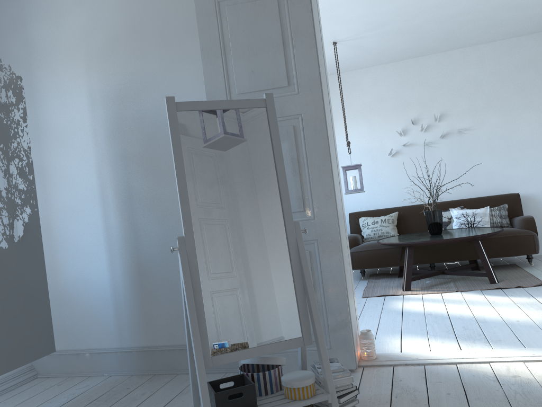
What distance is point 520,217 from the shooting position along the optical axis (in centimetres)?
551

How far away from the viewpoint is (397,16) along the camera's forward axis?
486 centimetres

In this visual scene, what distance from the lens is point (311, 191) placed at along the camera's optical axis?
2668mm

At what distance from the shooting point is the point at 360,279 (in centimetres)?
591

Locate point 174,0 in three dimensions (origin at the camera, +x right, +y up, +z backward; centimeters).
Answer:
(-61, 134, -299)

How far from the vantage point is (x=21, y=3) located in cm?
331

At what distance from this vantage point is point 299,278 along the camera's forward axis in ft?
6.77

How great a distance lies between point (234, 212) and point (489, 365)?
162cm

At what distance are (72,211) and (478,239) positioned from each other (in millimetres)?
3751

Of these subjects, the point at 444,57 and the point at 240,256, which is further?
the point at 444,57

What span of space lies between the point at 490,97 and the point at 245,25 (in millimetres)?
4573

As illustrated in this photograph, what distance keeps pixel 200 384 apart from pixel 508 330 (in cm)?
221

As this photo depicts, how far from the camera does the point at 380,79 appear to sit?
21.3 feet

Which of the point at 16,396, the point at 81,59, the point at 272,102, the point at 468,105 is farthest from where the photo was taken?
the point at 468,105

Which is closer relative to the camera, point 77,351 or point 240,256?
point 240,256

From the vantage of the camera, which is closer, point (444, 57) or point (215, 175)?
point (215, 175)

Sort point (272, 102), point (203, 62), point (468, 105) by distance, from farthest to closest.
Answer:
point (468, 105) > point (203, 62) > point (272, 102)

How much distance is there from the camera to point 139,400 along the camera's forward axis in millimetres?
2629

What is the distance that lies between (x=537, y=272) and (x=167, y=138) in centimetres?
409

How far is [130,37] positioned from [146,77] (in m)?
0.29

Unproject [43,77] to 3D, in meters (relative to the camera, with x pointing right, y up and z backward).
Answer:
(-1.59, 0.94, -3.28)

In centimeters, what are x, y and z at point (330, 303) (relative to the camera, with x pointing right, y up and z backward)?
(33, -52, -266)

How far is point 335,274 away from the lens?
8.69ft
